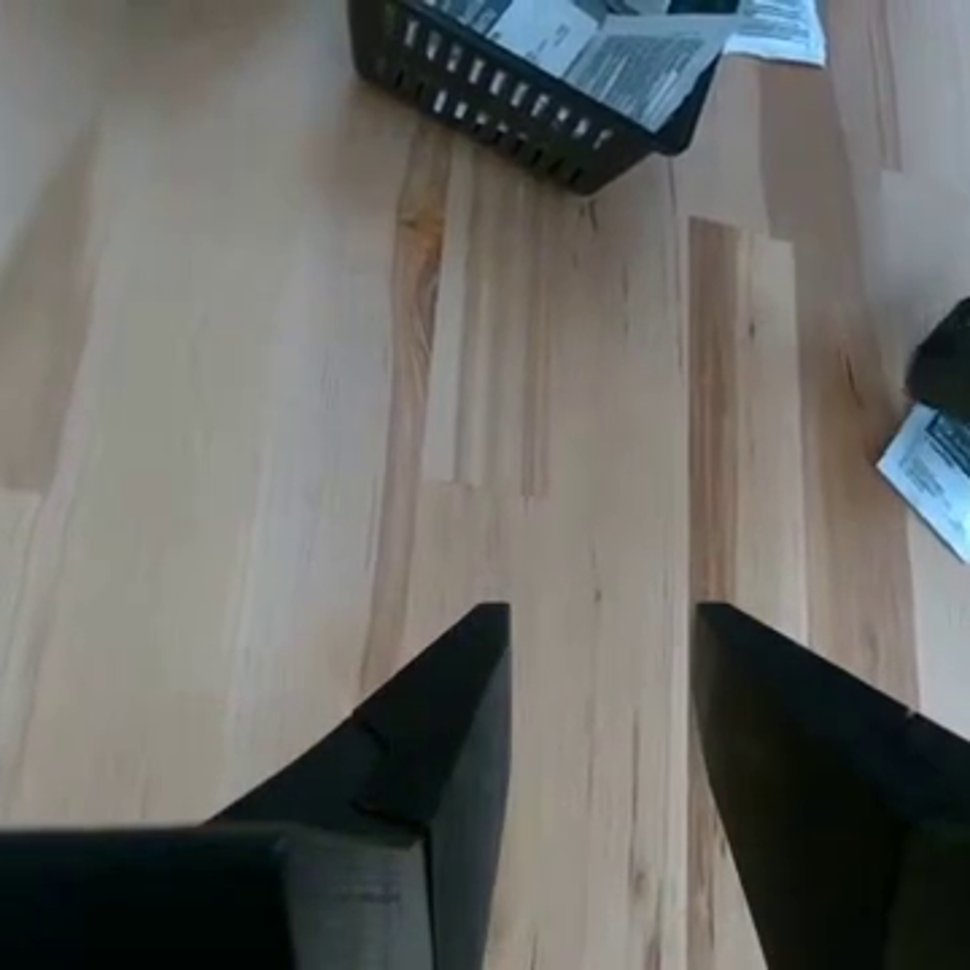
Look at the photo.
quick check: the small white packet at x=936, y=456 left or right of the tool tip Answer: Right
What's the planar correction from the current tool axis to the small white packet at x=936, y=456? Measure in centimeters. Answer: 13.8 centimeters right, 4.8 centimeters down
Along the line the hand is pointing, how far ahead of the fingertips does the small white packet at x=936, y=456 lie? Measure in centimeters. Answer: 21.1 centimeters
